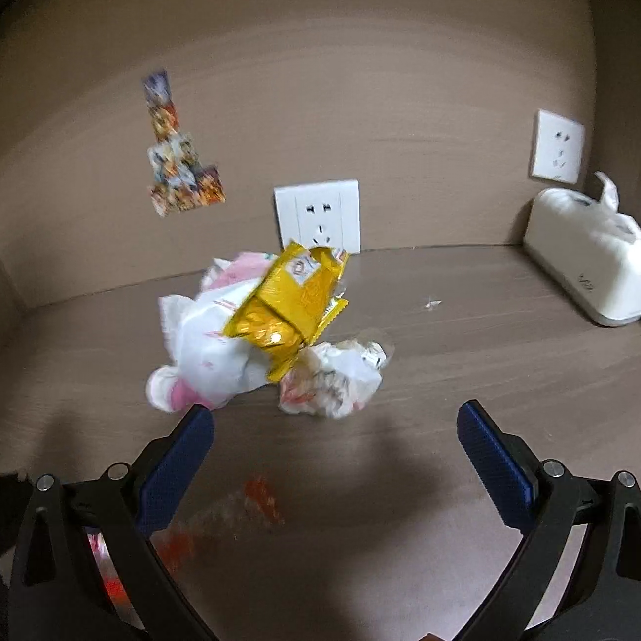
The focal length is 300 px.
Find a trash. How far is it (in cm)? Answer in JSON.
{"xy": [332, 381], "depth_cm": 14.8}
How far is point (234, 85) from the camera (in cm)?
20.7
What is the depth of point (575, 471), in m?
0.13
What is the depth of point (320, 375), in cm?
15.0
